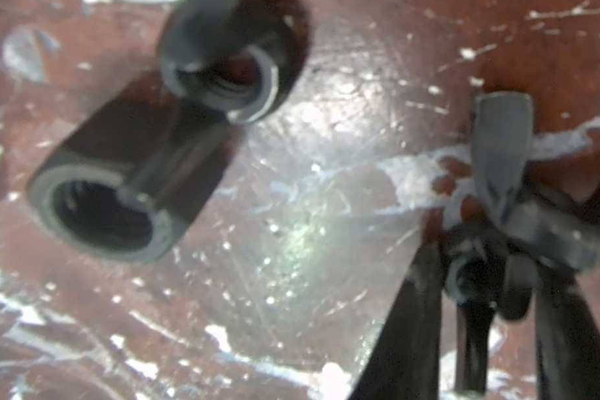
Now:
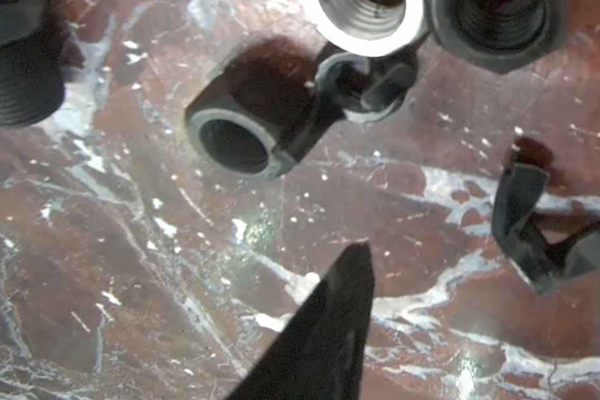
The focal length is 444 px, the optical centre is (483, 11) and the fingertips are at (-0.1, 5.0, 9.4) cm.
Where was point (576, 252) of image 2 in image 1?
out of view
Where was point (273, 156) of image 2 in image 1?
[153, 211]
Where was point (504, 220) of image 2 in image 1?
[490, 185]
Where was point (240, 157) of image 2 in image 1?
[127, 232]
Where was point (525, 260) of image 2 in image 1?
[546, 234]
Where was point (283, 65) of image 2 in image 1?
[147, 91]
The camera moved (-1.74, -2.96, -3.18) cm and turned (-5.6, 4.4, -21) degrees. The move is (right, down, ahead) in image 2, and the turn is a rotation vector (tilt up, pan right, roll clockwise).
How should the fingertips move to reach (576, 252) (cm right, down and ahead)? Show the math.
Match in image 1: out of view, so can't triangulate
Estimated depth ~ 11.4 cm
Right of the camera ~ 2.4 cm
Down from the camera ~ 5.8 cm
Offset = (right, down, depth) - fingertips = (2.4, 5.8, 11.4) - (-0.1, 5.0, 9.4) = (2.5, 0.8, 2.0) cm
Between the fingers? maybe
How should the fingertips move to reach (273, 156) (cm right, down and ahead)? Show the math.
Match in image 1: (153, 211)
Lens distortion: small
Corrected for the turn = (153, 211) rotated by (5.6, -4.4, 21) degrees = (61, 32)
Parallax in x = 61 - 273 = -212 px
Pixels from centre = 61 - 483 = -422 px
Depth = (focal length * move right - pixels from centre * move ahead) / parallax = (444 * (-1.74) - (-422) * (-3.18)) / (-212) = (-772.56 - 1341.96) / (-212) = -2114.52 / (-212) = 10.0 cm
Right of the camera ~ -4.7 cm
Down from the camera ~ 3.0 cm
Offset = (right, down, depth) - fingertips = (-4.7, 3.0, 10.0) - (-0.1, 5.0, 9.4) = (-4.6, -2.0, 0.6) cm
Between the fingers? maybe
